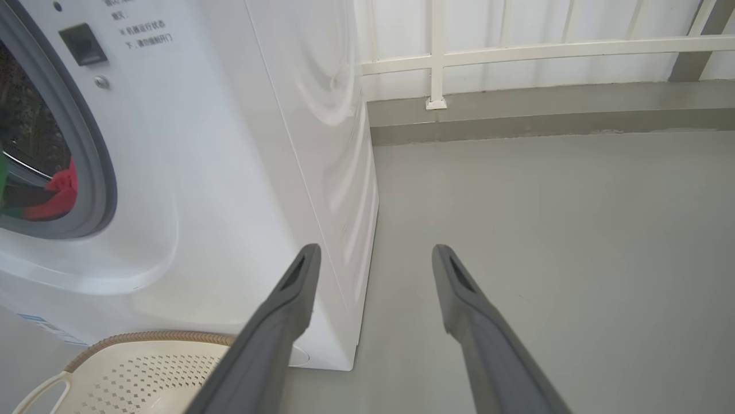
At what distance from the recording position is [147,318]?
1.165ft

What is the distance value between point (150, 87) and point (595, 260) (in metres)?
0.656

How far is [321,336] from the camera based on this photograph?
1.067 ft

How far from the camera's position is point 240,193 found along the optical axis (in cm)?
19.3

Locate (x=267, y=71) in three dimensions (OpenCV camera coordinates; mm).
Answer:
(-63, -86, 178)

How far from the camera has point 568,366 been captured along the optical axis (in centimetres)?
37.7

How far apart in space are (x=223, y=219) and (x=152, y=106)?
8.9 centimetres

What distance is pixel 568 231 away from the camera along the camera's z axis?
0.552 m

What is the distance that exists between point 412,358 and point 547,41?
0.952 m

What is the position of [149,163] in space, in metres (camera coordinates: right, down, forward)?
(-0.165, -0.032, 0.210)

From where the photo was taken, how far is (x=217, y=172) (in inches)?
7.23

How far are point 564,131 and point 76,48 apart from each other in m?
1.005

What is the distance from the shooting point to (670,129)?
75.8cm

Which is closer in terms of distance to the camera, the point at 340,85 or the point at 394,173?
the point at 340,85

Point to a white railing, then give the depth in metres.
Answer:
(437, 58), 0.809 metres

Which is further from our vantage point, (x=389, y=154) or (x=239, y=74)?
(x=389, y=154)

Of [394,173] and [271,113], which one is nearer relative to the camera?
[271,113]

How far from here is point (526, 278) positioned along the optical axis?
48.9 cm
